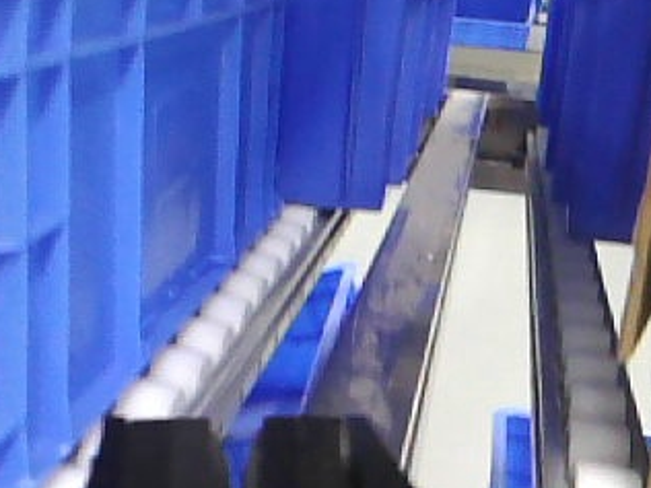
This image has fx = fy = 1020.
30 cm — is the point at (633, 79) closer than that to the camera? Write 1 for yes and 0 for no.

0

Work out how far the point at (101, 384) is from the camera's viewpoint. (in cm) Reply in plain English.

Along the camera's viewing axis, the point at (101, 384) is 37.7 cm out.

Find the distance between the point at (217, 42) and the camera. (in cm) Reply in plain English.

The distance between the lens and the point at (217, 42) is 47.1 cm.

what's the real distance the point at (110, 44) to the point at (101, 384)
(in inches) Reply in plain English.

Measured in 3D, the distance from the point at (110, 44) to the point at (101, 384) is 5.0 in.

